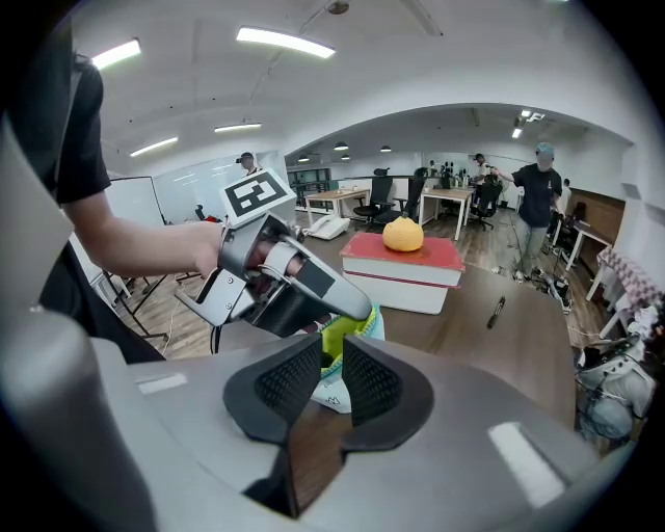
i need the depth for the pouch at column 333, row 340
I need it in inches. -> 5.6in
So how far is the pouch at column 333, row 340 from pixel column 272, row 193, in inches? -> 6.0in
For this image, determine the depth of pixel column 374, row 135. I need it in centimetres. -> 421.8cm
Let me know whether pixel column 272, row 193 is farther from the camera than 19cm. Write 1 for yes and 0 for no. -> 0
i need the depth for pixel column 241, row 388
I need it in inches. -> 1.8in
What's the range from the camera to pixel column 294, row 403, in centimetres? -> 7.3cm
